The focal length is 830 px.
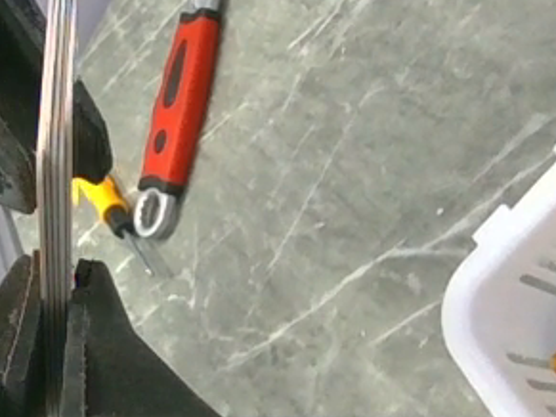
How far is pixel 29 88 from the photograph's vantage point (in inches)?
6.57

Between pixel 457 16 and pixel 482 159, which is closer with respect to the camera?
pixel 482 159

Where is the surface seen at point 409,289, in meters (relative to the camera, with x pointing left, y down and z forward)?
(-0.048, 0.031, 0.340)

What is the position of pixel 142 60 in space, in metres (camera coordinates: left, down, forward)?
(0.091, -0.099, 0.544)

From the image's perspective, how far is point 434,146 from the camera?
1.146ft

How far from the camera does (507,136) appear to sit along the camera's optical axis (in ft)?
1.07

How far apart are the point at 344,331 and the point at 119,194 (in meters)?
0.21

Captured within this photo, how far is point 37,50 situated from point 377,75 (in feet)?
0.77

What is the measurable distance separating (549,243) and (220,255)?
19.6 centimetres

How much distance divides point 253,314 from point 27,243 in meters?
0.27

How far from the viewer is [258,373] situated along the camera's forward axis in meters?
0.39

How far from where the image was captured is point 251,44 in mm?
456

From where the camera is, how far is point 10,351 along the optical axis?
94 mm

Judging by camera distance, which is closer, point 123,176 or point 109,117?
point 123,176

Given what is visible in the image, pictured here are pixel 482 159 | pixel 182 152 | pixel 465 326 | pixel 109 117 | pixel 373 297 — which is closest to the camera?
pixel 465 326

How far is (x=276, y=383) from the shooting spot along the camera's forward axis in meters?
0.38

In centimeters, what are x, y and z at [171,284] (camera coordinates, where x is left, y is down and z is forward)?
(6.0, 4.1, 45.7)

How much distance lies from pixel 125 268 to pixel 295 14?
0.18m

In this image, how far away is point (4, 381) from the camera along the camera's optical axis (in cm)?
8.5

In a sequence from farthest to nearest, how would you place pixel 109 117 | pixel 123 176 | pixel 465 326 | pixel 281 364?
pixel 109 117
pixel 123 176
pixel 281 364
pixel 465 326

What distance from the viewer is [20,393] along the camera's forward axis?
8.3 cm

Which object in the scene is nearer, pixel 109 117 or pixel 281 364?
pixel 281 364

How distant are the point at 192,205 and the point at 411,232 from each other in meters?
0.15
